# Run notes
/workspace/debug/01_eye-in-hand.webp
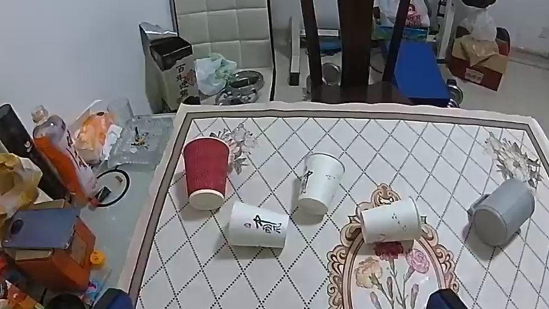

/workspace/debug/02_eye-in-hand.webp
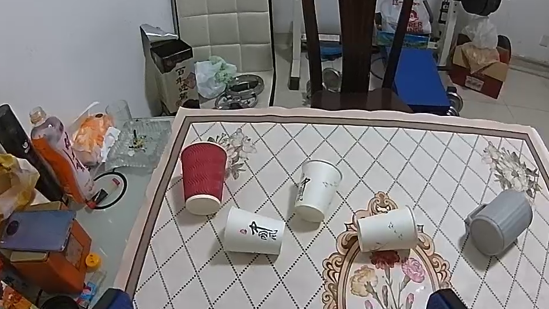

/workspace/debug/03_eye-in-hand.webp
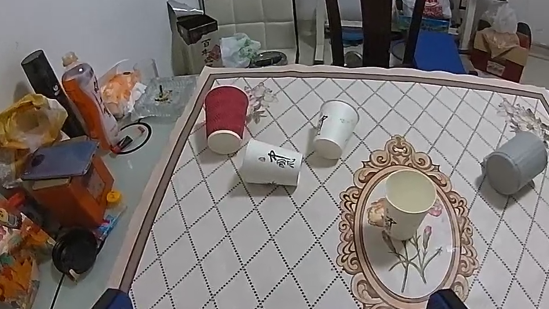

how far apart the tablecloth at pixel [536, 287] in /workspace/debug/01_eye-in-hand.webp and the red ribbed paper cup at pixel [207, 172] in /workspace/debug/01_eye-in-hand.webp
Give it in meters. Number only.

0.607

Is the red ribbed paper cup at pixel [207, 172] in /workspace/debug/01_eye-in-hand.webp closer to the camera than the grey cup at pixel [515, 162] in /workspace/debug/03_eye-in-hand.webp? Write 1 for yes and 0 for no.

0

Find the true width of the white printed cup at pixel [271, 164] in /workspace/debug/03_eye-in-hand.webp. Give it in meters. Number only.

0.062

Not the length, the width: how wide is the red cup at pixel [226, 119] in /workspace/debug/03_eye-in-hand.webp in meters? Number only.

0.075

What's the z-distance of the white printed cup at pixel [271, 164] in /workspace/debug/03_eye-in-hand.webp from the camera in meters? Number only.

0.542

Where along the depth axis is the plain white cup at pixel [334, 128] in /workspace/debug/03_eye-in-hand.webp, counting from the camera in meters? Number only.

0.580

